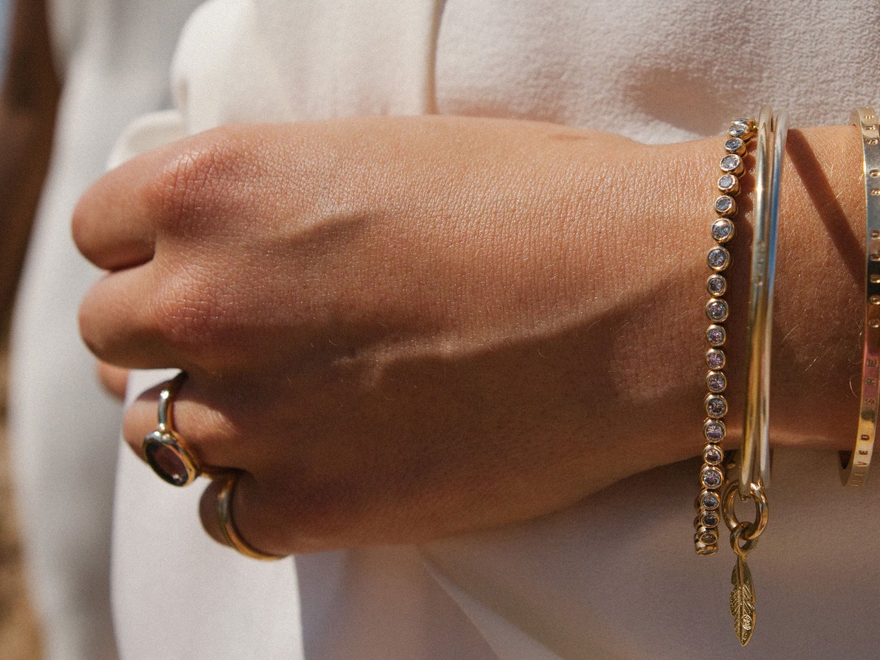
Is the gold jewelry @ (755, 373) nearer the camera than the gold ring with red stone @ (170, 442) is?
Yep.
i need the depth for the feather charm pendant @ (742, 601)
Measure in m.
Roughly 0.246 m from the viewpoint.
How far is pixel (585, 466) from where the picture was taken? Measure in m.
Its depth is about 0.256 m.
i need the depth for pixel (651, 177)
Measure in m.
Somewhere near 0.251 m.
Please estimate how far the feather charm pendant @ (742, 601) lies from the gold ring with red stone @ (170, 442). Measure in m.
I'd say 0.107 m.
From this vantage point, how far off is pixel (415, 208)? Measure in m.
It's 0.255 m away.
please estimate depth for pixel (677, 504)
Measure in m.
It's roughly 0.264 m from the lens.
